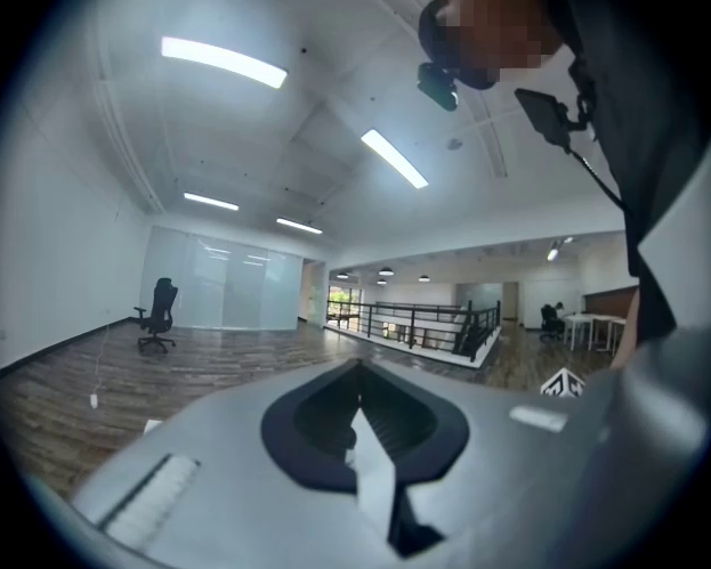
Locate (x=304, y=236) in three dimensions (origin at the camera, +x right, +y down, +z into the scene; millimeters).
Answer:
(-1541, -1440, 4953)

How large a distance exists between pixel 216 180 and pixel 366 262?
407.0 centimetres

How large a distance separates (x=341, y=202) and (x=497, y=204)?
10.855 ft

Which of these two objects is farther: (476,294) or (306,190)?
(476,294)

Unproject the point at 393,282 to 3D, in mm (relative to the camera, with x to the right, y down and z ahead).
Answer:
(1260, -75, 5702)

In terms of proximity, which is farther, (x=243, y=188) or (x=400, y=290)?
(x=400, y=290)

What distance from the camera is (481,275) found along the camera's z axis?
4.810m

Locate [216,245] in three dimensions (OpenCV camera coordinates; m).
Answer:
(-3.319, -0.911, 3.402)

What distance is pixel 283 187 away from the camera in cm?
347.7

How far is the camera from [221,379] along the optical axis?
154.3 centimetres

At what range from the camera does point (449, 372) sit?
7.596 feet

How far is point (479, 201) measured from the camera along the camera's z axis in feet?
8.206

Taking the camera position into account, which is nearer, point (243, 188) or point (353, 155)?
point (353, 155)

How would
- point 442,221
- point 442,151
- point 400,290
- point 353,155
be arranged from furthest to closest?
1. point 400,290
2. point 442,221
3. point 353,155
4. point 442,151

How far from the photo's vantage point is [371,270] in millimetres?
5399

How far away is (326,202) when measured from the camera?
402.0 centimetres

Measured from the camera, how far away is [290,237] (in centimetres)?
467.9

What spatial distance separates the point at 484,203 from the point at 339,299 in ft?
14.360

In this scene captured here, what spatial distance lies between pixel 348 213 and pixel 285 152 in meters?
2.305

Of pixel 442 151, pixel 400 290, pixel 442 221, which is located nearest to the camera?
pixel 442 151

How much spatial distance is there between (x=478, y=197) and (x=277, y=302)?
5126 millimetres

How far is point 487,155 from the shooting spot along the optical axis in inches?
70.79

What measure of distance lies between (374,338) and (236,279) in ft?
12.264
